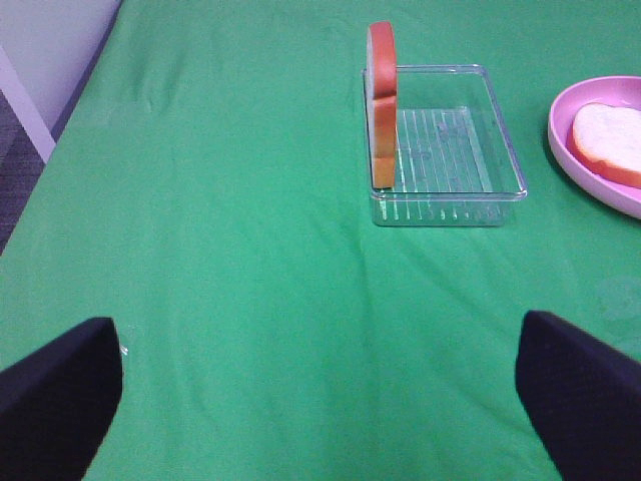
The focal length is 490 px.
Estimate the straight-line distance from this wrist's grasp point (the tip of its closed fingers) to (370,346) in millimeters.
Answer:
275

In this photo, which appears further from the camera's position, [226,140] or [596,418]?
[226,140]

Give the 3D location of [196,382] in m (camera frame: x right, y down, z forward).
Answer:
(-0.090, 0.121, 0.367)

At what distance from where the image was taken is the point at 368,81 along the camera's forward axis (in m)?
0.462

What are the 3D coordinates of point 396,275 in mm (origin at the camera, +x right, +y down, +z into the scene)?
(67, 49, 426)

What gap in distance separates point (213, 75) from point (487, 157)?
34.2cm

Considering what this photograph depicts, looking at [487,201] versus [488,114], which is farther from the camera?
[488,114]

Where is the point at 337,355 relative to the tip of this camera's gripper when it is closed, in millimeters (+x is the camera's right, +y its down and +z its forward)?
(14, 73, 259)

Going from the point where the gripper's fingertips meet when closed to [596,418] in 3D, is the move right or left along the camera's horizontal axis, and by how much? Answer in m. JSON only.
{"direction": "right", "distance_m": 0.051}

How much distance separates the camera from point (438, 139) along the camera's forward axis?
538mm

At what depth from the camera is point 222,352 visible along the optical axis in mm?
381

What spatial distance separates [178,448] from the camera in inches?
13.31

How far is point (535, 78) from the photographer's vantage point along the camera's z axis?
60.7cm

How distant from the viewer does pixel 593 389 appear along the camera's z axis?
0.303ft

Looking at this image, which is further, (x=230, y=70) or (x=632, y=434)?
(x=230, y=70)

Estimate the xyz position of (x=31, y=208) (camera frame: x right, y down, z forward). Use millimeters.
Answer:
(-274, -9, 476)

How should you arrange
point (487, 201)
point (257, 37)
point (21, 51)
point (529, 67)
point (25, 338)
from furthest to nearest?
point (257, 37) > point (529, 67) > point (21, 51) > point (487, 201) > point (25, 338)

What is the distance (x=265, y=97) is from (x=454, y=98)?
218mm

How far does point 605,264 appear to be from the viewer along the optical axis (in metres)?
0.432

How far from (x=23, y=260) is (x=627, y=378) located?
1.542ft

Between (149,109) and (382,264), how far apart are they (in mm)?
332

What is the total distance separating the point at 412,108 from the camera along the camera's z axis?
571 mm

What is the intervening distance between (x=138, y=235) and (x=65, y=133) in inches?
7.14

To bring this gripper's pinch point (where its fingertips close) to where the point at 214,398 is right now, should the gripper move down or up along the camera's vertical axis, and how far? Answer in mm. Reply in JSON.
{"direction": "down", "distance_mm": 98}

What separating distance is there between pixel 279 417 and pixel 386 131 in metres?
0.246

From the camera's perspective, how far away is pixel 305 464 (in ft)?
1.086

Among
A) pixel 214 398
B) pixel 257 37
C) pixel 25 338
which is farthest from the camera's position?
pixel 257 37
